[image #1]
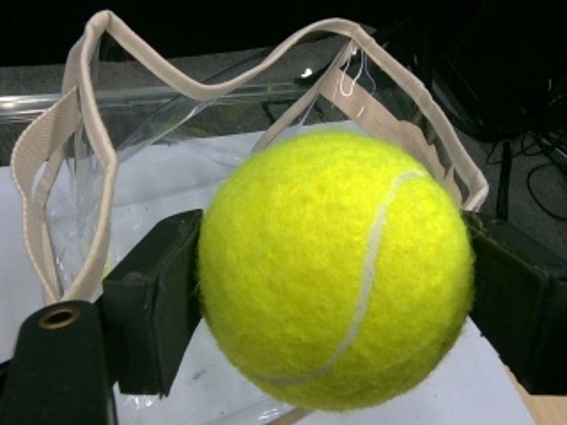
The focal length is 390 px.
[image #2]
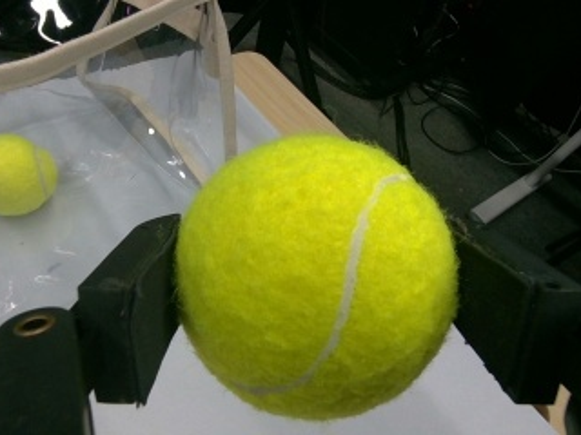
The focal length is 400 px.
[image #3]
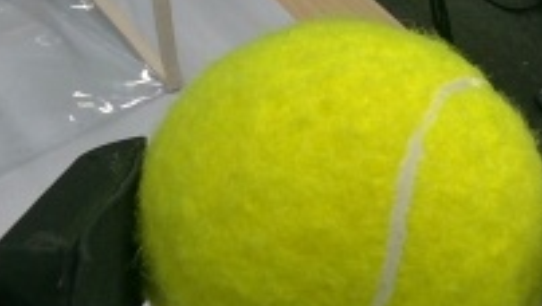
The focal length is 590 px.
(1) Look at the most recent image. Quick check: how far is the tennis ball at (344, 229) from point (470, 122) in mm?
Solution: About 22 millimetres, straight-line.
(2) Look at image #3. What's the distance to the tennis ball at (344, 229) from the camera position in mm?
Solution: Approximately 68 millimetres.
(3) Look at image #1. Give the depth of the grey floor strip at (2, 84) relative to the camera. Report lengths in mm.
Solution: Its depth is about 1129 millimetres.
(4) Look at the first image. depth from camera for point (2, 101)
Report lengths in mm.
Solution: Point (2, 101) sits about 1079 millimetres away.
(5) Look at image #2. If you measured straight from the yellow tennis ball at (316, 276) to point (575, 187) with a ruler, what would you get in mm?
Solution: Close to 1893 millimetres.
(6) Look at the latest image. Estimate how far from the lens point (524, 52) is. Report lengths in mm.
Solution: Point (524, 52) sits about 1455 millimetres away.
